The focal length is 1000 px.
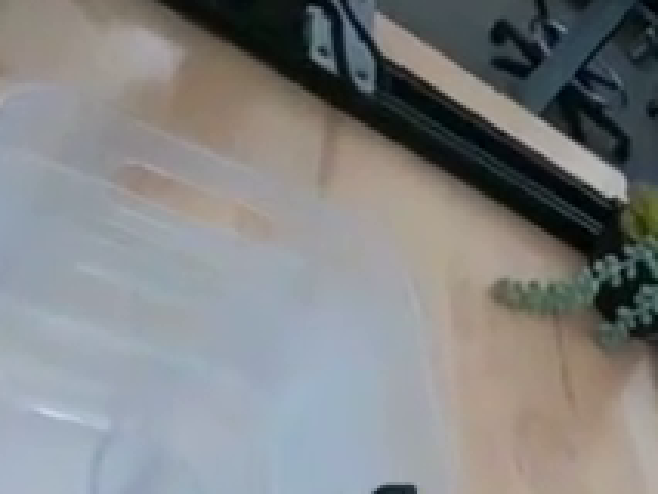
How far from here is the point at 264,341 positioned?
0.377 metres

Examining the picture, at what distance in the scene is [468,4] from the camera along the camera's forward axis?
339.4 cm

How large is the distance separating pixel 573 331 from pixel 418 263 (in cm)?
12.4

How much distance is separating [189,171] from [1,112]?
6.1 cm

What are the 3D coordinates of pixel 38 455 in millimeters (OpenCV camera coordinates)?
(-101, 74, 364)

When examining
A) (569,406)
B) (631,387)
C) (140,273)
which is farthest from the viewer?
(631,387)

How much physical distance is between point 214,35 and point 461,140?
7.04 inches

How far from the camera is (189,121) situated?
1.857 ft

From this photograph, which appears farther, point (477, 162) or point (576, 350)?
point (477, 162)

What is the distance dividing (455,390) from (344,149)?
184 mm

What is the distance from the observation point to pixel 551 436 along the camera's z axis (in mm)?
544

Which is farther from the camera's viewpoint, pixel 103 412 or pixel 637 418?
pixel 637 418

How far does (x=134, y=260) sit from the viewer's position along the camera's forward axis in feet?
1.123

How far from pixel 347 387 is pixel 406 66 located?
1.398 feet

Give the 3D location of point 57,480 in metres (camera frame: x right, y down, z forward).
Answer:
(-0.094, 0.082, 0.360)

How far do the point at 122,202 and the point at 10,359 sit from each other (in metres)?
0.087

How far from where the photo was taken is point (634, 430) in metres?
0.601

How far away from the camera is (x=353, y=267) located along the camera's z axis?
0.357 meters

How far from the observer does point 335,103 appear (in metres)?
0.668

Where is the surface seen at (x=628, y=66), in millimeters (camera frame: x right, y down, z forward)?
(1196, -718, 3939)

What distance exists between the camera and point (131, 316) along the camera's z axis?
1.186ft

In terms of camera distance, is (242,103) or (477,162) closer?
(242,103)

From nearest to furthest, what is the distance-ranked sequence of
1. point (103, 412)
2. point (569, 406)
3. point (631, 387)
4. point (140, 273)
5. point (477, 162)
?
1. point (140, 273)
2. point (103, 412)
3. point (569, 406)
4. point (631, 387)
5. point (477, 162)
